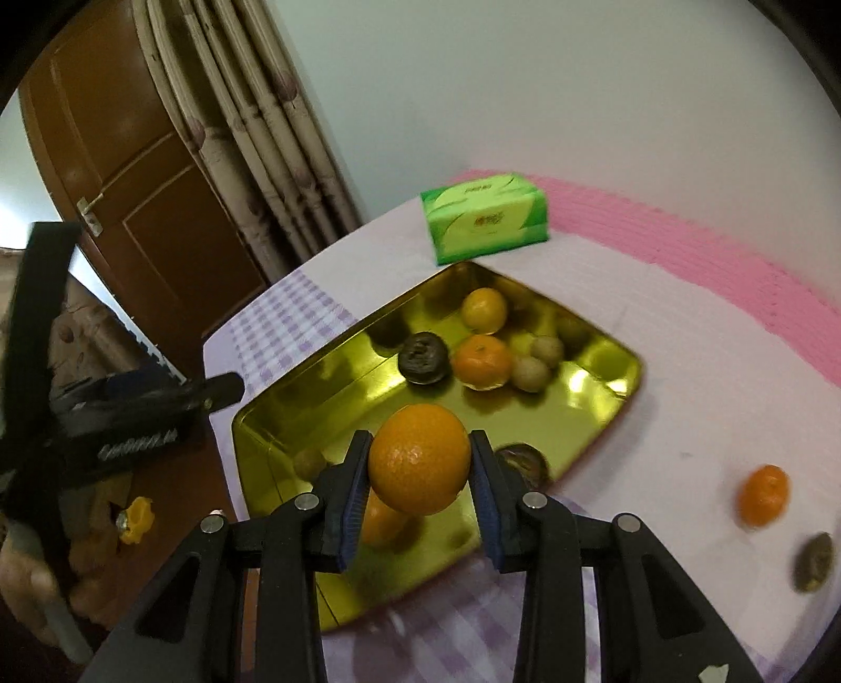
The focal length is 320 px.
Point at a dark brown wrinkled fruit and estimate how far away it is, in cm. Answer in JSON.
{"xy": [423, 358], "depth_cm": 23.7}
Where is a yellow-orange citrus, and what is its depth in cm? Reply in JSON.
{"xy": [484, 310], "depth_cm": 24.2}
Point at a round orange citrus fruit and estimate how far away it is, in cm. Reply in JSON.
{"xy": [420, 458], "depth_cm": 9.5}
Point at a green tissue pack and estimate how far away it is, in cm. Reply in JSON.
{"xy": [486, 223], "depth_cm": 31.4}
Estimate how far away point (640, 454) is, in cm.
16.0
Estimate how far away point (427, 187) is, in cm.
72.2
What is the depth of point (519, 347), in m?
0.244
